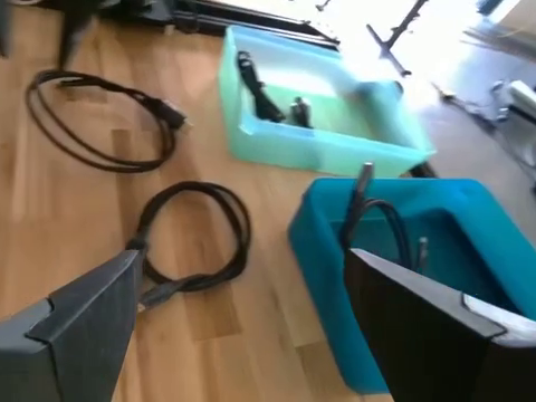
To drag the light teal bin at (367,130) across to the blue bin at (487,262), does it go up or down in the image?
down
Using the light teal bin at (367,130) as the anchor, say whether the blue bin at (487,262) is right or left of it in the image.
right
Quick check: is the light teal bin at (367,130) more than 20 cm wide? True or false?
true
